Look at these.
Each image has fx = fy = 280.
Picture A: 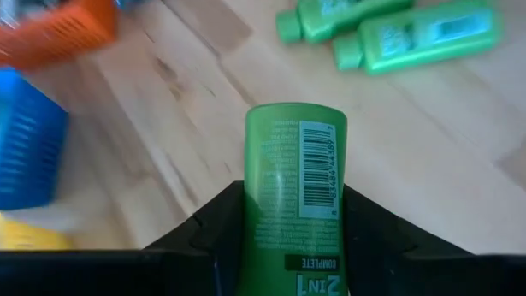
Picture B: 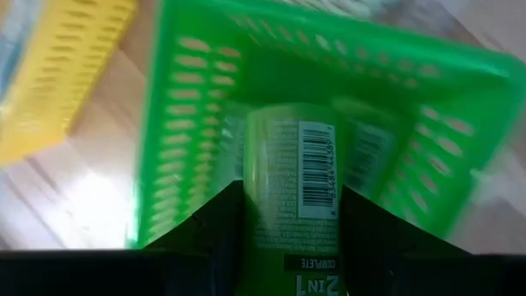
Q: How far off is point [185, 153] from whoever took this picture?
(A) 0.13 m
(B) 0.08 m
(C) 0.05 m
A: (A)
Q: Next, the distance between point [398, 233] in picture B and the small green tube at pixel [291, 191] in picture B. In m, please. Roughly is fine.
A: 0.03 m
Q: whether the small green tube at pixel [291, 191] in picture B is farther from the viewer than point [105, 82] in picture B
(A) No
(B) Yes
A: (A)
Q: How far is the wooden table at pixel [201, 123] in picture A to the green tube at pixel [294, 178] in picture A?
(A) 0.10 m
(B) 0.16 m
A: (B)
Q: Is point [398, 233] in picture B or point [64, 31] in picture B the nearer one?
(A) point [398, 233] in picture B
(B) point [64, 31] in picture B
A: (A)
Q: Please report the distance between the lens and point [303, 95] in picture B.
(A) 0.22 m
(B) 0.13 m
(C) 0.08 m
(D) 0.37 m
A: (B)
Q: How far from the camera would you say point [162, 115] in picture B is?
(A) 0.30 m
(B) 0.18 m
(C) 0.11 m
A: (C)
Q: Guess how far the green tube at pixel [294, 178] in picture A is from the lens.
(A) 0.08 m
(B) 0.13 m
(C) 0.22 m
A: (A)
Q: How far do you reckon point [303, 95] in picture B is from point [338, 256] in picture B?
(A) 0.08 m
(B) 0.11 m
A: (A)
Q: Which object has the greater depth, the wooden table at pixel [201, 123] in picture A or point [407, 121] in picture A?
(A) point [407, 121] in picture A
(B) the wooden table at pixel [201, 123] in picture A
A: (B)
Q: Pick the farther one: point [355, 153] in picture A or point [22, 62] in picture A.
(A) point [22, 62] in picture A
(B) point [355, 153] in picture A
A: (A)
